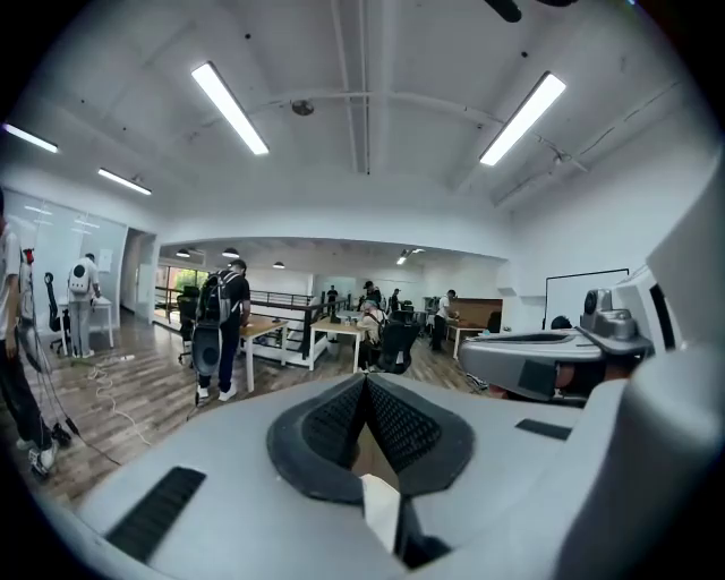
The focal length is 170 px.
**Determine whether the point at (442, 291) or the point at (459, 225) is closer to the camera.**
The point at (459, 225)

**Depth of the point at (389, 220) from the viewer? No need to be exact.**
Roughly 259 cm

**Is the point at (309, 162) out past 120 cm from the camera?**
Yes

